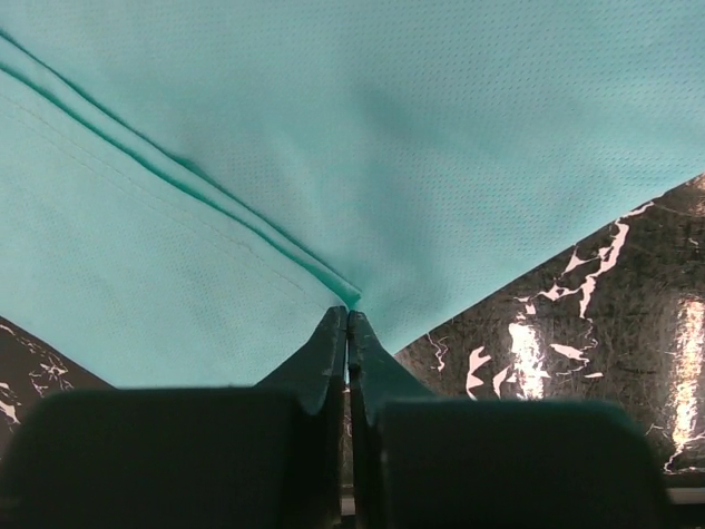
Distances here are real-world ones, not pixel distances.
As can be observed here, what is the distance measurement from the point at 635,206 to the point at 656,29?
0.154 ft

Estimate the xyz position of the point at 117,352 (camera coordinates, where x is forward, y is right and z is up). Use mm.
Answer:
(189, -103, -39)

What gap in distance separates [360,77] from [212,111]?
47 mm

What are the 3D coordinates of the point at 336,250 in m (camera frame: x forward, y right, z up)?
(0.150, -0.005, 0.005)

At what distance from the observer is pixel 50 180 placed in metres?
0.15

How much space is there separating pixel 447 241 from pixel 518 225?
0.02 metres

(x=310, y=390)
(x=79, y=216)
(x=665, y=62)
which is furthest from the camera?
(x=79, y=216)

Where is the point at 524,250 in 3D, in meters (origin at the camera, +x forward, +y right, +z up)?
(0.139, 0.055, 0.005)

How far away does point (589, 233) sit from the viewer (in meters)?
0.13

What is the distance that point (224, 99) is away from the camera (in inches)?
5.14

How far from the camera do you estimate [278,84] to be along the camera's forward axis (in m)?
0.13

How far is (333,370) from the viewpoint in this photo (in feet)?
0.31

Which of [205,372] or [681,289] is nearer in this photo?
[681,289]

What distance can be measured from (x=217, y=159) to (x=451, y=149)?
7.4 centimetres

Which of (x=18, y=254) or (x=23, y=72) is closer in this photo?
(x=23, y=72)

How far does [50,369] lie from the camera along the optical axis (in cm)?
20.7

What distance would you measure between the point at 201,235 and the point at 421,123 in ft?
0.28

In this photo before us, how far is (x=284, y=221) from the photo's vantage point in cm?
14.9

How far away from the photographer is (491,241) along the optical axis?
5.48 inches

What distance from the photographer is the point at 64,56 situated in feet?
0.43

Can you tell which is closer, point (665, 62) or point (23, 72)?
point (665, 62)

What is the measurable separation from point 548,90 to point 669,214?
0.188ft

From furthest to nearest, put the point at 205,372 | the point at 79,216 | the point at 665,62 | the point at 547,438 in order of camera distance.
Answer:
the point at 205,372, the point at 79,216, the point at 665,62, the point at 547,438
